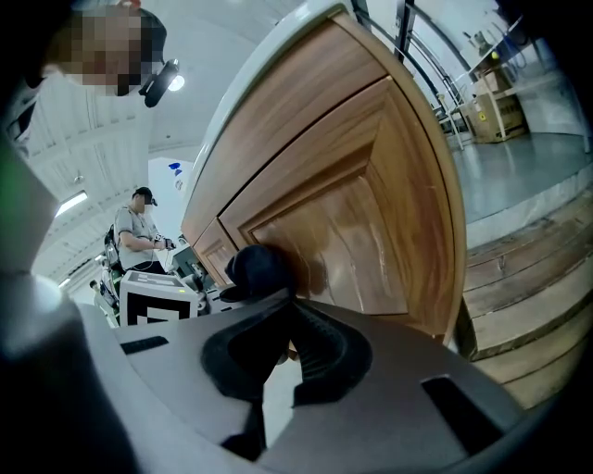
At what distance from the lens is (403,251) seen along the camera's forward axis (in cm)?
10.4

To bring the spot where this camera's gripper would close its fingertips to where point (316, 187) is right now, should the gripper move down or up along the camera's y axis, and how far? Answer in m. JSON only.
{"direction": "up", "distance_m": 0.093}

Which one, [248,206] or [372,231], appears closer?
[372,231]

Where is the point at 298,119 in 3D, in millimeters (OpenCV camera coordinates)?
(4, -91, 95)

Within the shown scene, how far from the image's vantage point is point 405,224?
3.64 inches

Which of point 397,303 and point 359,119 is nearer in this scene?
point 359,119

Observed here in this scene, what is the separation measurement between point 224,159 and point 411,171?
192 millimetres

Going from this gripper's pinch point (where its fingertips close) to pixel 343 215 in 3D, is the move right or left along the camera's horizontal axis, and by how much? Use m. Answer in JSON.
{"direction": "right", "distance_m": 0.052}

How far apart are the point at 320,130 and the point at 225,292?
0.693ft

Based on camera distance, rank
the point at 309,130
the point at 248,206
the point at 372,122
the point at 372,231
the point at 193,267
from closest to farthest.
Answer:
the point at 372,122
the point at 309,130
the point at 372,231
the point at 248,206
the point at 193,267

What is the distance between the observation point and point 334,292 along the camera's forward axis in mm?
178

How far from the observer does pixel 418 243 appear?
0.091 m

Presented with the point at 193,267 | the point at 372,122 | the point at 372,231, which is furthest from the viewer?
the point at 193,267

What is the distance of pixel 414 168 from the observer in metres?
0.071

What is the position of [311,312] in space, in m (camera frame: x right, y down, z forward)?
(0.012, 0.055, 0.087)

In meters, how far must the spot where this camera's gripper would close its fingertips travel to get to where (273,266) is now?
0.073

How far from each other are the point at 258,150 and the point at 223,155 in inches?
2.34

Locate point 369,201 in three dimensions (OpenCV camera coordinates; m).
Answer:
(0.062, -0.026, 0.106)

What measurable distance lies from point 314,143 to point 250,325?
131 mm

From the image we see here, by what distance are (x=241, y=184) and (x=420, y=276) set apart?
215 millimetres

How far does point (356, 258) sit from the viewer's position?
0.138 metres

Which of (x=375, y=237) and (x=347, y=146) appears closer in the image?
(x=347, y=146)

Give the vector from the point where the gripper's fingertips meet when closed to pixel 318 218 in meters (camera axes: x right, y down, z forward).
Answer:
(0.031, -0.067, 0.032)

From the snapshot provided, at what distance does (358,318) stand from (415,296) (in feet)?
0.331

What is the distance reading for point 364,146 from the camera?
83 mm

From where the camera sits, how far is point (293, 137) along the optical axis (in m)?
0.105

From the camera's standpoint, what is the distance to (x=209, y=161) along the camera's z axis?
16.8 centimetres
